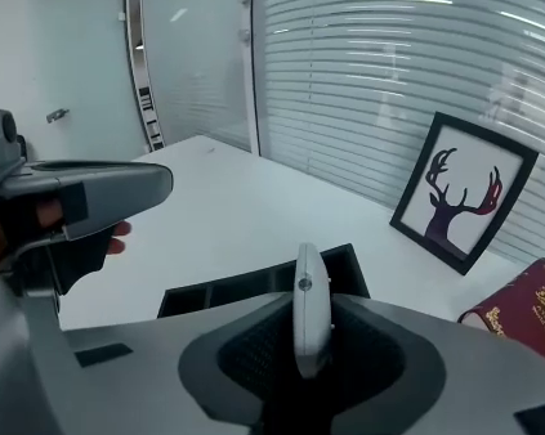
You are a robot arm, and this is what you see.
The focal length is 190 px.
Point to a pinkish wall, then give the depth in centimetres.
not visible
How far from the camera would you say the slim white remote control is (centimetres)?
9.7 centimeters
